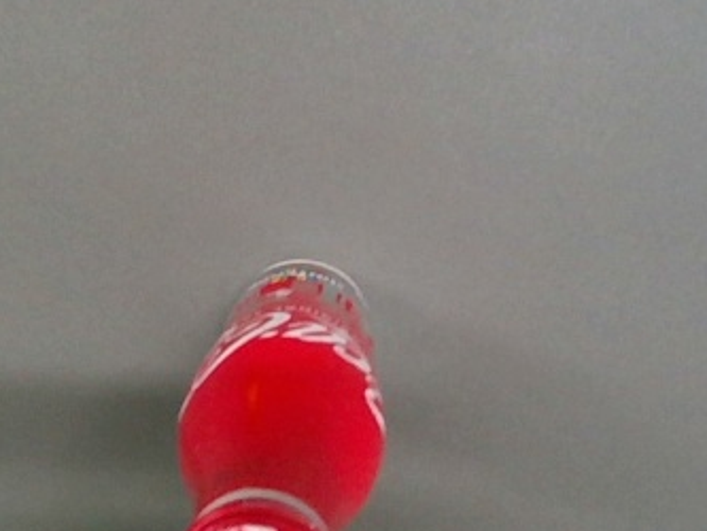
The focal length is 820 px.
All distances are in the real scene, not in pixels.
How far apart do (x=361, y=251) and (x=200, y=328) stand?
0.220 feet

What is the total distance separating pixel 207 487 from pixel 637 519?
0.225 metres

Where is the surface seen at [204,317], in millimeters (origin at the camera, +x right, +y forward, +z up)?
(-56, 305, -20)

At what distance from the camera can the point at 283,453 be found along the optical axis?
169mm

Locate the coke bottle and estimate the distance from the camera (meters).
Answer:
(277, 438), 0.173 meters

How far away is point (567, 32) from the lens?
0.293 meters

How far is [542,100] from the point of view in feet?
0.975

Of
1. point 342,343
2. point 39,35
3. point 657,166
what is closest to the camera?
point 342,343

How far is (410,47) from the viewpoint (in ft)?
0.956

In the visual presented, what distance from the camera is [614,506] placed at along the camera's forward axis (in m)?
0.328

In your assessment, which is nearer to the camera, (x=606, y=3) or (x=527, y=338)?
(x=606, y=3)

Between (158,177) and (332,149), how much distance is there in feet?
0.210

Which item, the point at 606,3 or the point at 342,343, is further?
the point at 606,3

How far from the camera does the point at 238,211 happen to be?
0.981ft

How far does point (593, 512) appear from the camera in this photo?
1.078ft

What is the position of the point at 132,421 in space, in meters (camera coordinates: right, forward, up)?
(-0.086, 0.312, -0.061)

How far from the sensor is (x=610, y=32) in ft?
0.964
